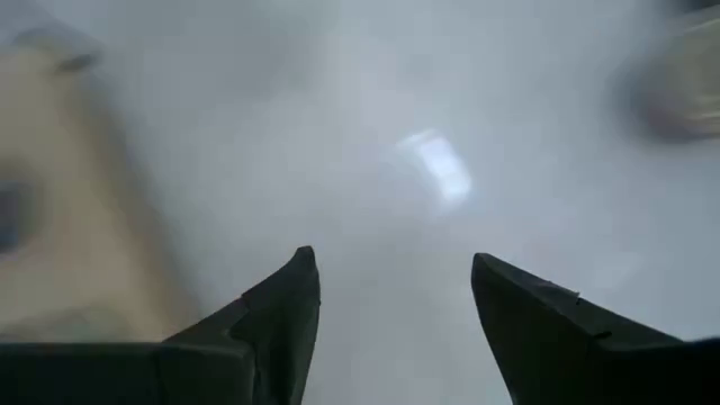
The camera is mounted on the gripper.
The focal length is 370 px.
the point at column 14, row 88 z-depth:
32.0cm
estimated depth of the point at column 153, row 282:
28.5cm
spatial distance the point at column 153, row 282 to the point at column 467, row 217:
25.3cm
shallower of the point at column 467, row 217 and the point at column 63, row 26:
the point at column 467, row 217
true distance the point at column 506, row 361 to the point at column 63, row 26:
50.2cm
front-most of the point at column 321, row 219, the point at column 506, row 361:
the point at column 506, row 361
